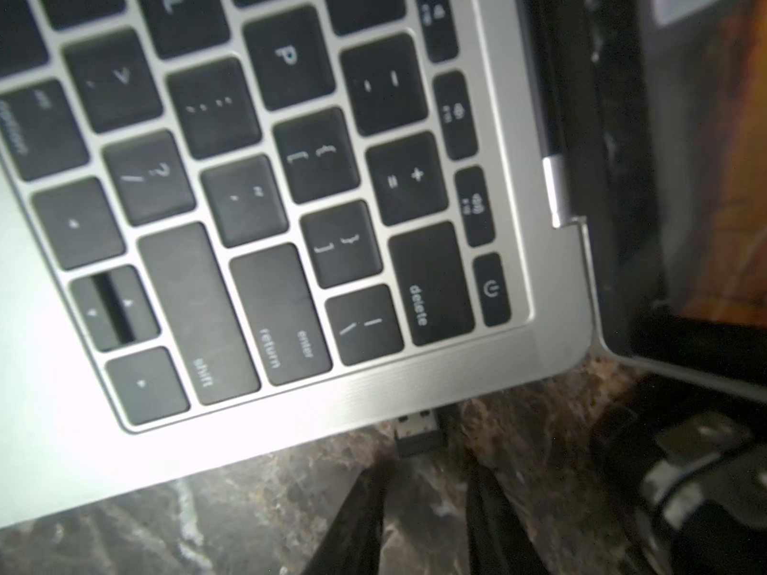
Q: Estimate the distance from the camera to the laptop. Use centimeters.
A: 7.6
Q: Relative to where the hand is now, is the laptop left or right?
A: left
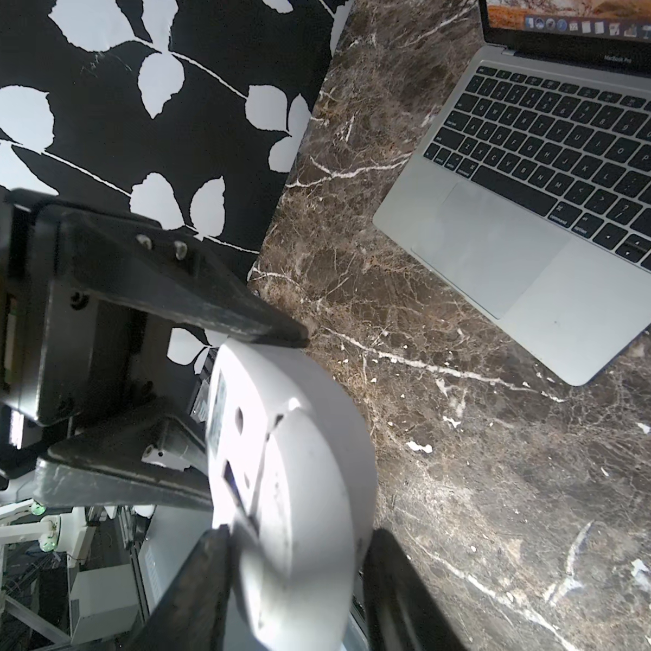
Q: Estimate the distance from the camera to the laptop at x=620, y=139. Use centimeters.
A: 30.0
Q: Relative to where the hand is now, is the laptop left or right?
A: right
